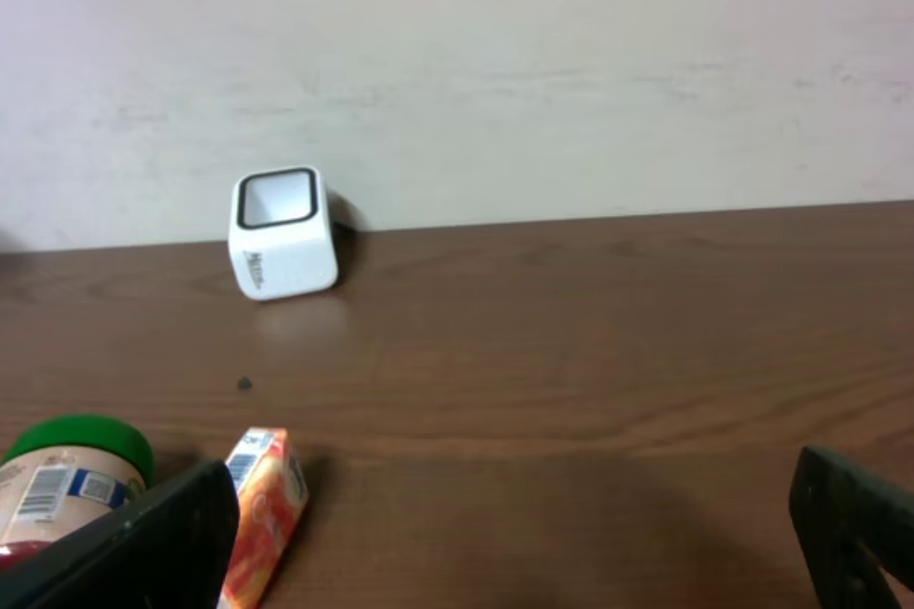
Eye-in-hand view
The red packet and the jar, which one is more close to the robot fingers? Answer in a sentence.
It's the red packet.
